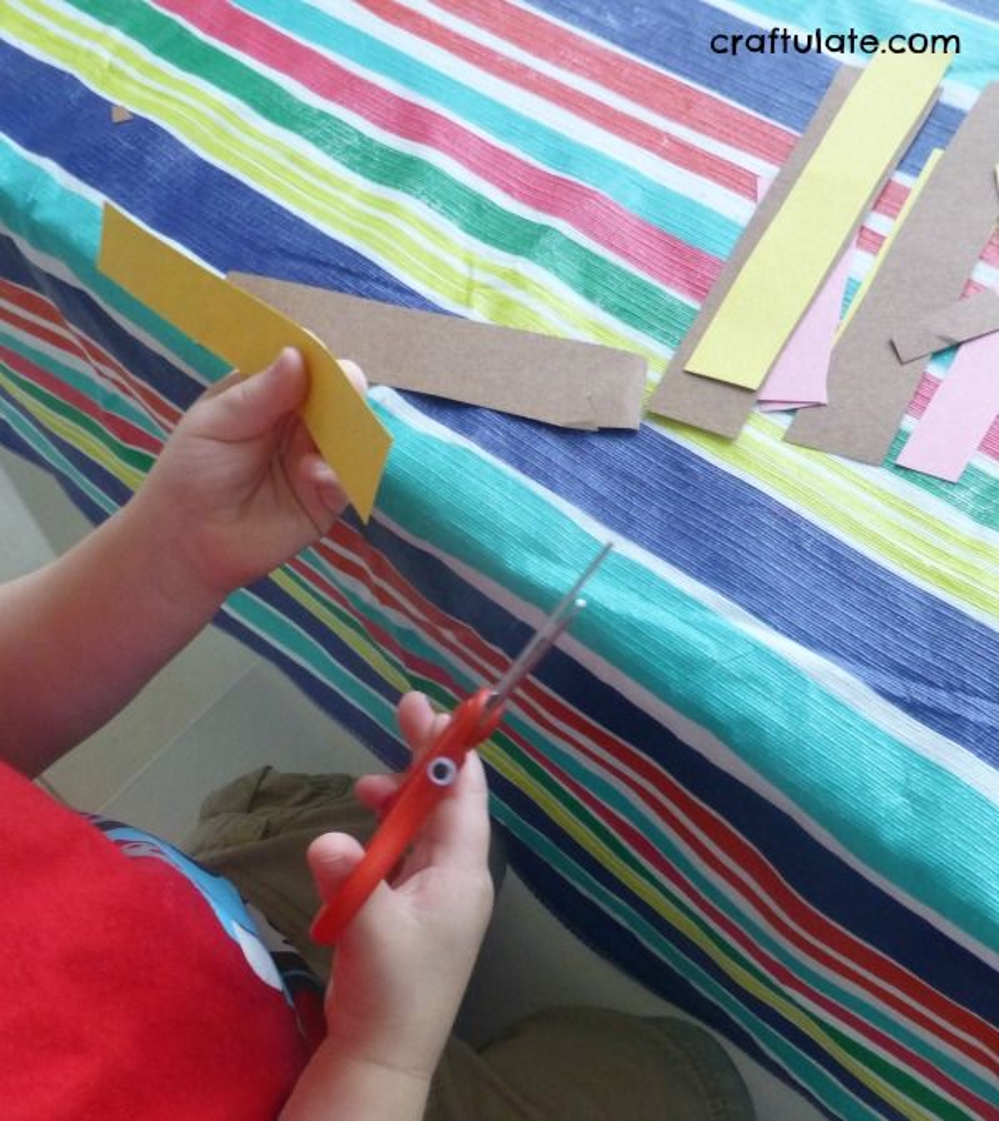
What distance is the red scissors at column 442, row 770 from the camera at, in millimetres? Say it as you would aloud. four hundred sixty-three millimetres
What is the length of the red scissors at column 442, row 770 at its widest or tallest, whichever is longer, in millimetres? Say it as you would aloud. one hundred twenty-nine millimetres
Can u tell how long the cut paper scrap at column 467, row 357 is
Report lengths in millimetres. Say it as you would aloud. one hundred twenty-eight millimetres
